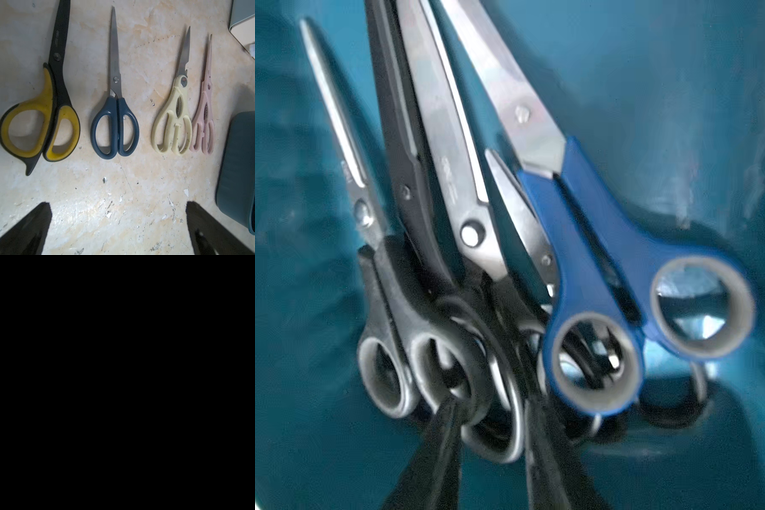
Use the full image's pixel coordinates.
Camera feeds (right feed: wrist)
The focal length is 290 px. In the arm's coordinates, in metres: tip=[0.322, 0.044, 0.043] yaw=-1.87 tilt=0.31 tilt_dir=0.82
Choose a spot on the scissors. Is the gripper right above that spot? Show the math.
Scissors: pixel (474, 233)
Spot straight below the gripper: (479, 413)
Gap right in the image ≈ -0.008 m
Gap up in the image ≈ 0.052 m
Image right, in the arm's axes = (cos(yaw), sin(yaw)) = (cos(-1.87), sin(-1.87)) = (-0.295, -0.956)
Image up, in the arm's axes = (-sin(yaw), cos(yaw)) = (0.956, -0.295)
Move = gap right * image right + gap up * image up = -0.008 * (-0.295, -0.956) + 0.052 * (0.956, -0.295) = (0.052, -0.008) m
Goal = tip + move = (0.322, 0.044) + (0.052, -0.008) = (0.374, 0.036) m
Distance to move = sqrt(0.052^2 + (-0.008)^2) = 0.053 m
Lined up (within 0.02 m)? 0.053 >= 0.02, so no
